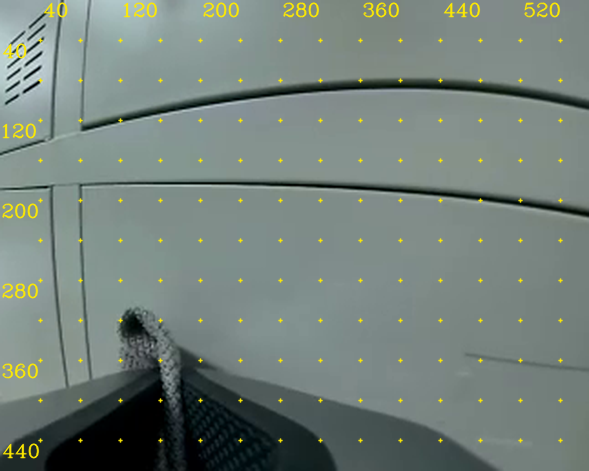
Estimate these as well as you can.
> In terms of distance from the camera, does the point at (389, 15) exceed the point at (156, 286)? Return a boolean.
false
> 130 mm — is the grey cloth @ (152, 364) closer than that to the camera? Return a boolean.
true
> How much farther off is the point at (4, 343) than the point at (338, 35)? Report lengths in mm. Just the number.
79
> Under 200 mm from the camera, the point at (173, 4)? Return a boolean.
true
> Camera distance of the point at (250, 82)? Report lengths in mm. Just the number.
93
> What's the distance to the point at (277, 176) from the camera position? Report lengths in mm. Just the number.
96
